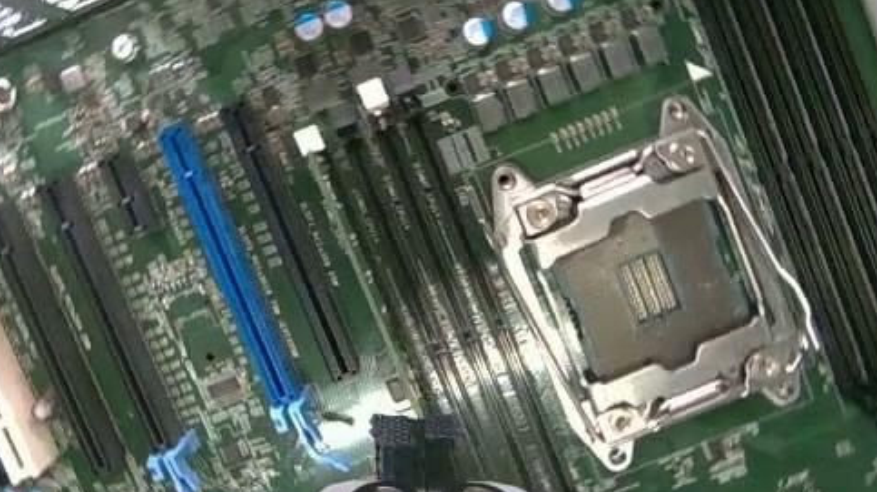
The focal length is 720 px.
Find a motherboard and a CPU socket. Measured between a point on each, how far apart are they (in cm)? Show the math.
Motherboard: at (536, 162), depth ≈ 22.1 cm
CPU socket: at (649, 276), depth ≈ 22.1 cm
Gap in the image plane ≈ 5.0 cm
Depth gap = 22.1 - 22.1 = 0.0 cm
Distance = sqrt(gap in the image plane^2 + depth gap^2) = sqrt(5.0^2 + 0.0^2) = 5.0 cm
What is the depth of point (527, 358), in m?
0.22
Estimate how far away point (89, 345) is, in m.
0.23
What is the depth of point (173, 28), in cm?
22.1
